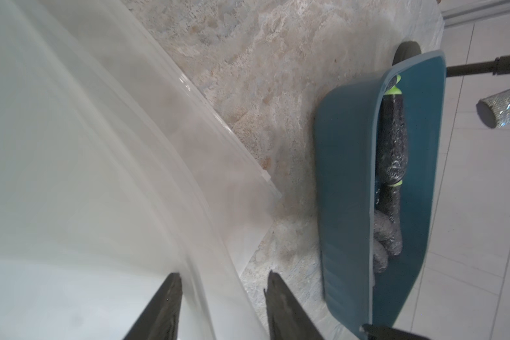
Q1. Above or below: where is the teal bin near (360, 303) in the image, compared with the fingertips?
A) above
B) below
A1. B) below

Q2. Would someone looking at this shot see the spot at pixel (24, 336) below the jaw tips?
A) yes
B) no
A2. A) yes

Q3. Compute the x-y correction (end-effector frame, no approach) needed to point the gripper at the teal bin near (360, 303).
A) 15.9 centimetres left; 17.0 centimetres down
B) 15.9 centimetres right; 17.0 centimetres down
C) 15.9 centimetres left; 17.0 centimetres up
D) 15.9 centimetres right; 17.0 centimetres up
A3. B) 15.9 centimetres right; 17.0 centimetres down

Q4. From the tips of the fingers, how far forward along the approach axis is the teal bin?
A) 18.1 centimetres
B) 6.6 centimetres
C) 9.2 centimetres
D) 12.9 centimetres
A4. C) 9.2 centimetres

